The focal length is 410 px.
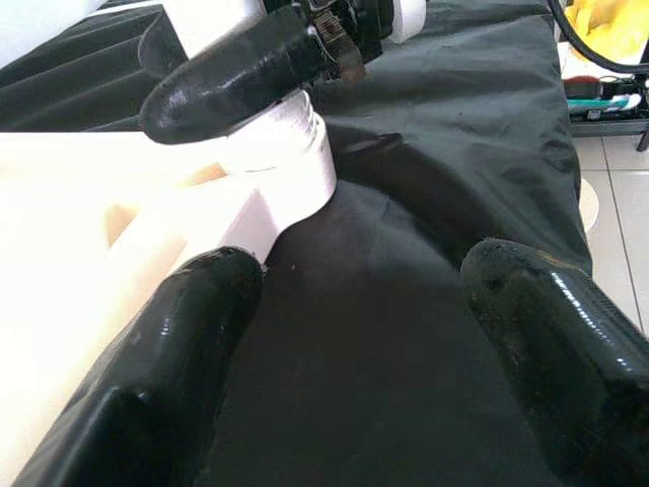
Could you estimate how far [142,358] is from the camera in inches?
2.30

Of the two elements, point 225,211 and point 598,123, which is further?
point 598,123

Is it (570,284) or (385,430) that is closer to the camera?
(570,284)

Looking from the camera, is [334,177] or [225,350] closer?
[225,350]

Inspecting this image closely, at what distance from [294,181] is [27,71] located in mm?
519

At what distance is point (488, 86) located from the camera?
0.280m

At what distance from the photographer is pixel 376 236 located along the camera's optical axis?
0.209 metres

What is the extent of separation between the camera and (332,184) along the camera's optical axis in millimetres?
227

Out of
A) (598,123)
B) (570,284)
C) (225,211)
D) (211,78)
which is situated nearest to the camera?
(570,284)

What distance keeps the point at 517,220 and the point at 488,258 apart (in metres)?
0.121

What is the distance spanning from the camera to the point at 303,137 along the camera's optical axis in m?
0.194

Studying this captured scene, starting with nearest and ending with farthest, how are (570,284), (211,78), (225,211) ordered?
1. (570,284)
2. (211,78)
3. (225,211)

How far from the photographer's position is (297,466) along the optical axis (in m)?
0.147

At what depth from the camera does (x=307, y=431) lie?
15.5 centimetres

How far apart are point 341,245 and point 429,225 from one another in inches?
1.82

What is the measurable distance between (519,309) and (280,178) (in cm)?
14.7

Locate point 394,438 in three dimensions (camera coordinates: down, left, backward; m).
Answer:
(0.070, -0.023, -0.145)

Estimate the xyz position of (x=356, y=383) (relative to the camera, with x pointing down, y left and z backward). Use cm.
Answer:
(5.6, -1.1, -16.2)

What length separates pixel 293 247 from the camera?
222 mm

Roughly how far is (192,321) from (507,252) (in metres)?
0.062

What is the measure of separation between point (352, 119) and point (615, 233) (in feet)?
2.722

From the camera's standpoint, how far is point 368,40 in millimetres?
142

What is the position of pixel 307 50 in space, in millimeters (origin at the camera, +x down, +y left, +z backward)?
(-64, 7, -137)
